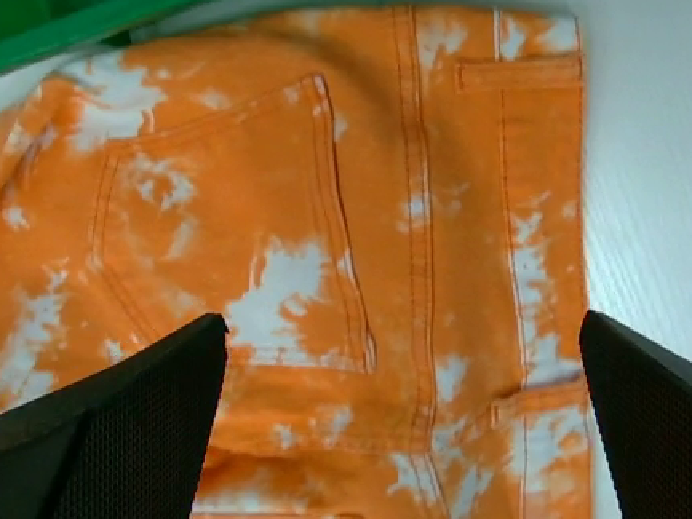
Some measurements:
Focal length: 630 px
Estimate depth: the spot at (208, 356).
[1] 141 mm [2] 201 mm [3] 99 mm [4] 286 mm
1
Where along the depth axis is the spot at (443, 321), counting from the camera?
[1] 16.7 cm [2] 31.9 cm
2
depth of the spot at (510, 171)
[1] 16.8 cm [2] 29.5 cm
2
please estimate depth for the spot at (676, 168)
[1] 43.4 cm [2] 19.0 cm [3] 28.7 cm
3
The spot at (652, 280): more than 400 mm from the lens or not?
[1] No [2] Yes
1
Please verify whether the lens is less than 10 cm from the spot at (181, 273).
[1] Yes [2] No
2
